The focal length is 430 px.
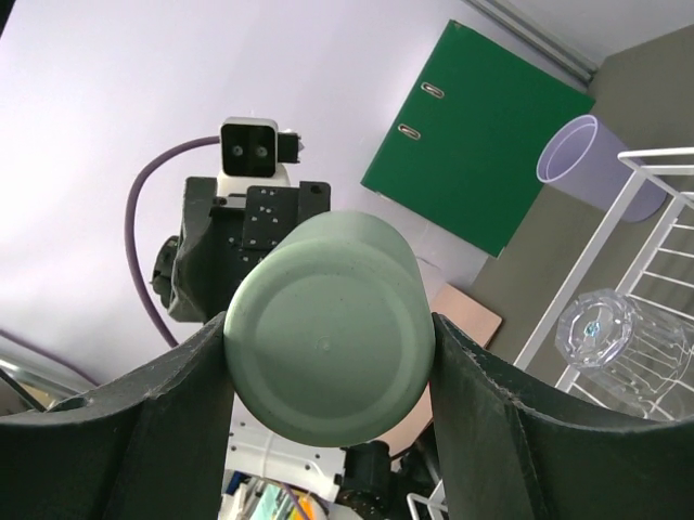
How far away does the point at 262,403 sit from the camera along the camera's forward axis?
122 mm

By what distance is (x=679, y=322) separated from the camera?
32.6cm

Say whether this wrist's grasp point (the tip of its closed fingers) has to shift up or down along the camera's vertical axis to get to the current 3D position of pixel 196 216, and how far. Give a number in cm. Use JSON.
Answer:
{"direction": "up", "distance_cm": 5.0}

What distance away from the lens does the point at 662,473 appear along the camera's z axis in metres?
0.043

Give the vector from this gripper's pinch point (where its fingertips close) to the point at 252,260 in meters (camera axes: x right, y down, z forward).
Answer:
(-0.060, -0.022, 0.139)

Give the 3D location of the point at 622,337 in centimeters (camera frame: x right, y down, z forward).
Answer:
(19.8, 5.3, 30.1)

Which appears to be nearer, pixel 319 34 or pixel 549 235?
pixel 549 235

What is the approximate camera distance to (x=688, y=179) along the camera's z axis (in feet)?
1.554

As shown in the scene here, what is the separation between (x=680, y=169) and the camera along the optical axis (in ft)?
1.176

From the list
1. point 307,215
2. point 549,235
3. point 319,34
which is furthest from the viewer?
point 319,34

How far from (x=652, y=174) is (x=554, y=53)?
1.613 feet

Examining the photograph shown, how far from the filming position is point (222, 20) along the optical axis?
0.736m

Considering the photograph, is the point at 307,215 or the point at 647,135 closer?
the point at 307,215

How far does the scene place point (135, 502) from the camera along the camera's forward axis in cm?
6.8

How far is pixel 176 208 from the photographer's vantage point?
0.793 metres

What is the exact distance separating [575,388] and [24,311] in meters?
0.944

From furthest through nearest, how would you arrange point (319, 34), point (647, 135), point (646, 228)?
point (319, 34), point (647, 135), point (646, 228)

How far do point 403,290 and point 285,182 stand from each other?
242 mm

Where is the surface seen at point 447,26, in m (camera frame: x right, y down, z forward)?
(0.169, -0.399, 0.709)

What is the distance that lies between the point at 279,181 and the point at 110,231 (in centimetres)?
60.5

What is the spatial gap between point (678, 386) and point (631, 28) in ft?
1.986

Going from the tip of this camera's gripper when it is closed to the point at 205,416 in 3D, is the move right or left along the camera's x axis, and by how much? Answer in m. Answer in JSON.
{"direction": "left", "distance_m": 0.029}

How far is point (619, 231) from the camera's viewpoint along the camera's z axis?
0.531 m

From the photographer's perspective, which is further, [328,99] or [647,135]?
[328,99]

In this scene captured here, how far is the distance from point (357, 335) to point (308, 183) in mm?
205

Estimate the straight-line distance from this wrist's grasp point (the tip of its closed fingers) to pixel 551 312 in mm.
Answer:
340

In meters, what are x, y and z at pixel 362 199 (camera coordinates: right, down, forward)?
(0.031, -0.124, 0.826)
